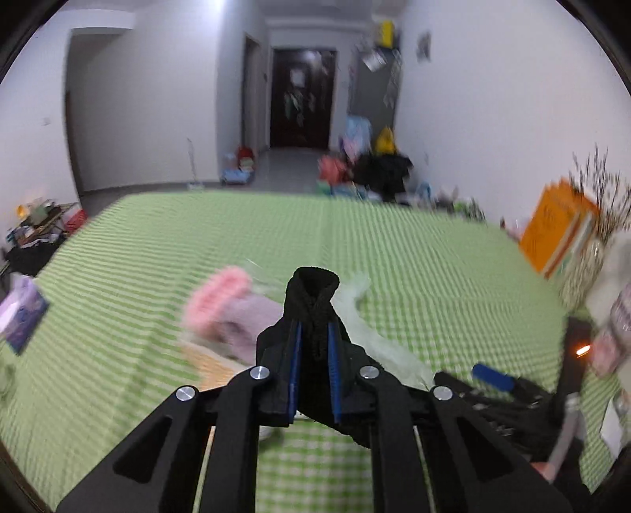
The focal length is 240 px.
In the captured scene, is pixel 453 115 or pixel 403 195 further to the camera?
pixel 403 195

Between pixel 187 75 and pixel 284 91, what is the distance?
239.8 cm

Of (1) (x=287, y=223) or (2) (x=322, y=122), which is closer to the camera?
(1) (x=287, y=223)

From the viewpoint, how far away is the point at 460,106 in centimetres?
101.8

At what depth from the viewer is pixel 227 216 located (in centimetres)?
47.4

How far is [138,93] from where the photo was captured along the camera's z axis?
1777 mm

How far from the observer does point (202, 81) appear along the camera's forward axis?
182.4 cm

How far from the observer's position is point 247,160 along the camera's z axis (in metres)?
2.787

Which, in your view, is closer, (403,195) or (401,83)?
(403,195)

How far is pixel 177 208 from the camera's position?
1.645 ft

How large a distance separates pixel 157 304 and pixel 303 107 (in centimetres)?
467.7

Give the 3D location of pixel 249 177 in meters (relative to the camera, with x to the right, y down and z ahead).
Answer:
(-0.795, -1.122, 2.863)

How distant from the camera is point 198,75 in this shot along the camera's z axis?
1.771m

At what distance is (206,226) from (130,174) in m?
3.246

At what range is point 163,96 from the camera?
1.860 m

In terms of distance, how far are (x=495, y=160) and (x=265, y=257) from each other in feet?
3.586

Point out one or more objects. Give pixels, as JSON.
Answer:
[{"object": "orange box", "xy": [560, 229]}]

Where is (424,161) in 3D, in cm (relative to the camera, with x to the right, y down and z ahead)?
(88.2, -82.2, 163.9)
